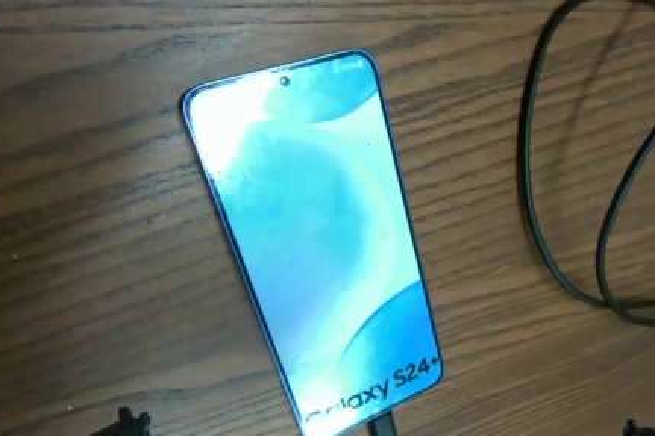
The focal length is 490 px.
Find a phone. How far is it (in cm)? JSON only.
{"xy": [287, 121], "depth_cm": 18.3}
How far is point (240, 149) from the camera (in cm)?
17.9
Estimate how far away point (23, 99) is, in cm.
15.4
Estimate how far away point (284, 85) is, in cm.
17.9
